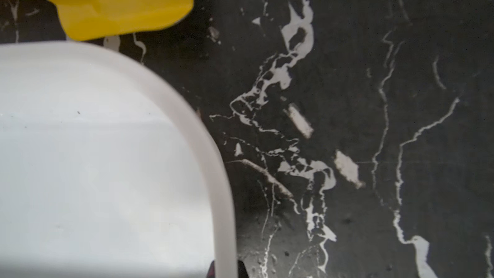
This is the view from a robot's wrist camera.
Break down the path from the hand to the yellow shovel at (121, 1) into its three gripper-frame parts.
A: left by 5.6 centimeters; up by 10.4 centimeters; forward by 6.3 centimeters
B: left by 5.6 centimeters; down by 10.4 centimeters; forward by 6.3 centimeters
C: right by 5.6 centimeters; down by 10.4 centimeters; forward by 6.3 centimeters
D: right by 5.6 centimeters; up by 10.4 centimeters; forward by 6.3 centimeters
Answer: A
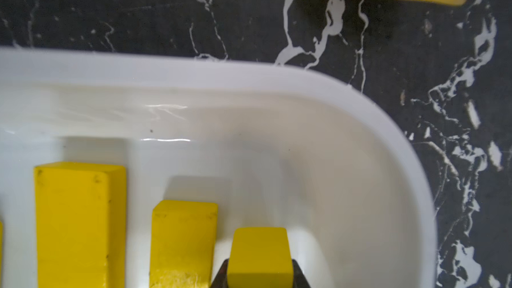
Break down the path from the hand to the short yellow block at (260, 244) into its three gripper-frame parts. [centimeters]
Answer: left by 0.1 centimeters; up by 1.8 centimeters; back by 0.2 centimeters
